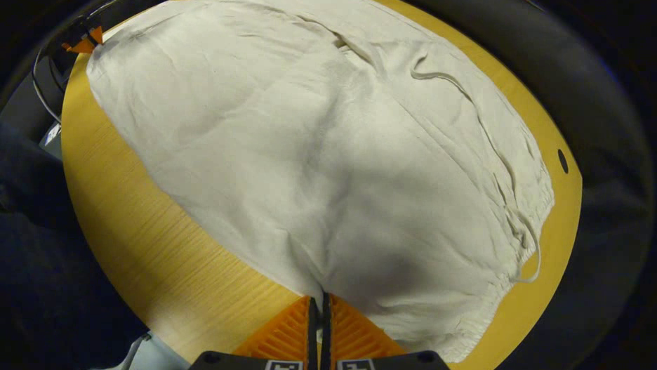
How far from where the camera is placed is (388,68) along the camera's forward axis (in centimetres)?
18.9

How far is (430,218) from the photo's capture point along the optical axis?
14.0 centimetres

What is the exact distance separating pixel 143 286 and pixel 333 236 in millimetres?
145

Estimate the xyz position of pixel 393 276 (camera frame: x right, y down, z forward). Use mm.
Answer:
(42, 64, 126)

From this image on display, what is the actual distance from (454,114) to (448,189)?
95 millimetres

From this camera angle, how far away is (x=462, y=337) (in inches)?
4.58

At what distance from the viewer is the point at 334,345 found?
7.6 cm

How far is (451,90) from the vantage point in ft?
0.658

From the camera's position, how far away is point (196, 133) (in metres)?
0.133

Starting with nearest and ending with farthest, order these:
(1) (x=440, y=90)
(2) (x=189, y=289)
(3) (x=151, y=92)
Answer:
(2) (x=189, y=289)
(3) (x=151, y=92)
(1) (x=440, y=90)

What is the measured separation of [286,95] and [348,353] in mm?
181

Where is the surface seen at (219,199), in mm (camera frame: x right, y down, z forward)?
(-66, 9, 125)

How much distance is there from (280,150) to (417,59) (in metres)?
0.208

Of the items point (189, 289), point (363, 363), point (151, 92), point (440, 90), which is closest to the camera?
point (363, 363)

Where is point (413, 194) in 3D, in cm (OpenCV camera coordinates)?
(5.7, 0.7, 14.3)

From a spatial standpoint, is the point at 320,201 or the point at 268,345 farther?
the point at 320,201

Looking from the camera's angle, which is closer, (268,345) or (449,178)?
(268,345)

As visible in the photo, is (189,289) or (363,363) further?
(189,289)

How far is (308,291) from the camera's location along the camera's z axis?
119mm

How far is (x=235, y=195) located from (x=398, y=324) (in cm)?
14.1

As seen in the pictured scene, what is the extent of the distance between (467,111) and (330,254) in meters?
0.212

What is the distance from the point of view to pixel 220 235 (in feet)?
0.405

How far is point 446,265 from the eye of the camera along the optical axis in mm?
132
